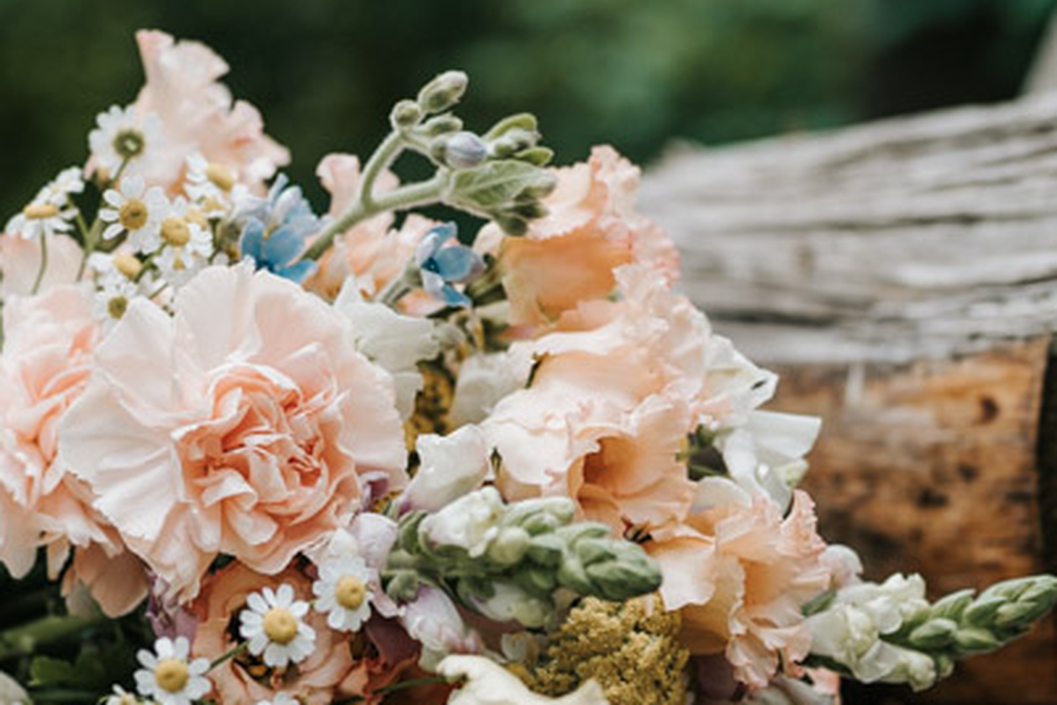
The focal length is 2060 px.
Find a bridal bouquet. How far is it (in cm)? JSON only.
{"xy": [400, 564], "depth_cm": 41.7}
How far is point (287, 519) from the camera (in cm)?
41.6
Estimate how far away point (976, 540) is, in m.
0.547
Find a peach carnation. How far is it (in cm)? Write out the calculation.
Pixel: (230, 427)
Opposite edges: (72, 474), (390, 380)
Span in the image = √((390 - 72)² + (474 - 380)²) = 332 px
Physical span ≈ 6.7 cm
Depth = focal length × physical span / span in the image = 2060 × 6.7 / 332 = 41.6 cm
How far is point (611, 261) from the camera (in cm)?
45.8
